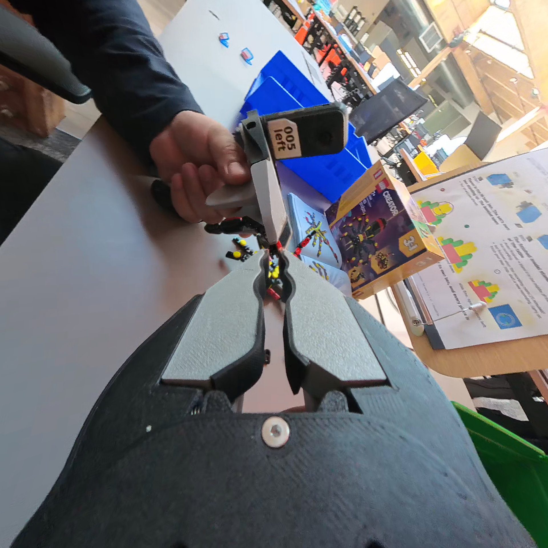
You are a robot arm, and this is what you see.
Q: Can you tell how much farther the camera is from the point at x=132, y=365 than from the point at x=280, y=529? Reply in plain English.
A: Just about 3.0 centimetres.
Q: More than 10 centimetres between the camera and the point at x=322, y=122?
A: yep
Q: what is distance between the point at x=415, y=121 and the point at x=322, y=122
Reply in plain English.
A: I'd say 611.7 centimetres.
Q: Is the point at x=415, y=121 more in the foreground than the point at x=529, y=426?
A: nope
